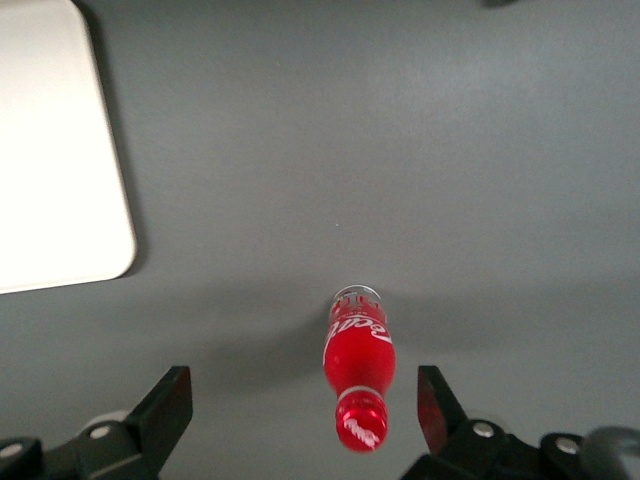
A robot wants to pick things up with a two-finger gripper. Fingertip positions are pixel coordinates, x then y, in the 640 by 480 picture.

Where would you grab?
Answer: [[320, 365], [410, 404]]

